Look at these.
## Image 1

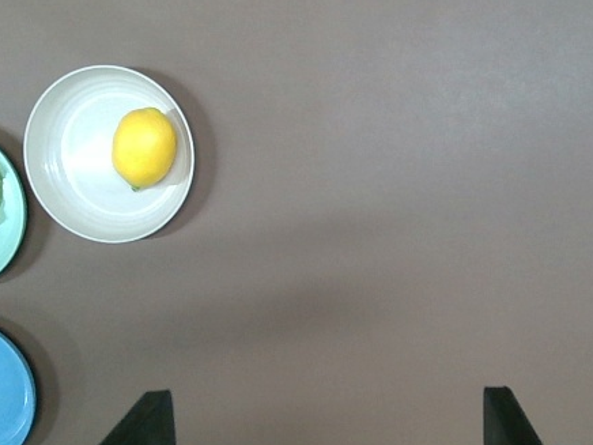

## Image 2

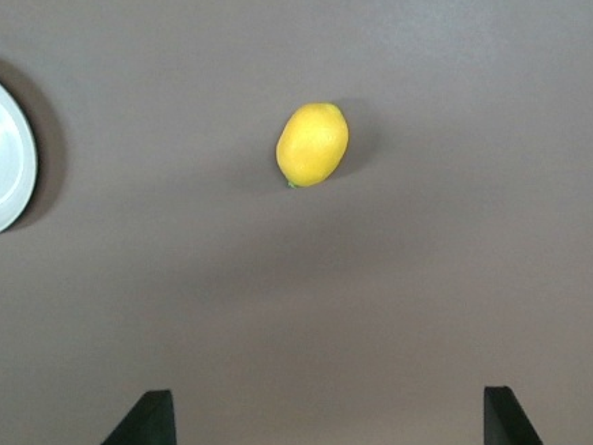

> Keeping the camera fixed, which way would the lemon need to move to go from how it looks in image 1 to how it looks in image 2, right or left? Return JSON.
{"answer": "right"}
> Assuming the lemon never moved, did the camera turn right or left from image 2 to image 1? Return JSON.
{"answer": "right"}
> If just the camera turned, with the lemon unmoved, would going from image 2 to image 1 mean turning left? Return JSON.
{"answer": "no"}
